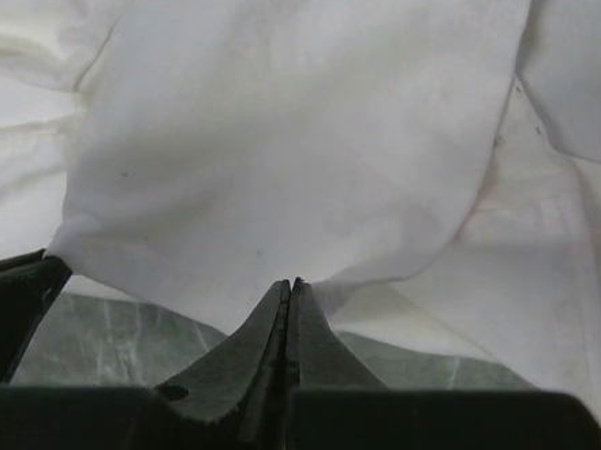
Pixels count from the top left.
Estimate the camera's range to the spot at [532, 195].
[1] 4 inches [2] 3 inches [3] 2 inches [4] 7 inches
4
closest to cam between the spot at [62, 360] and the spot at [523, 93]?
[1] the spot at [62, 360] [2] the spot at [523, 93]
2
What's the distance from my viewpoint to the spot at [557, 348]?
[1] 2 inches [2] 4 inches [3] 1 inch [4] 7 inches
4
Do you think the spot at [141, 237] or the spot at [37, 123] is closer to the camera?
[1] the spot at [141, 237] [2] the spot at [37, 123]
1
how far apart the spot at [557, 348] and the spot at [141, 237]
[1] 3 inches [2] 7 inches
2
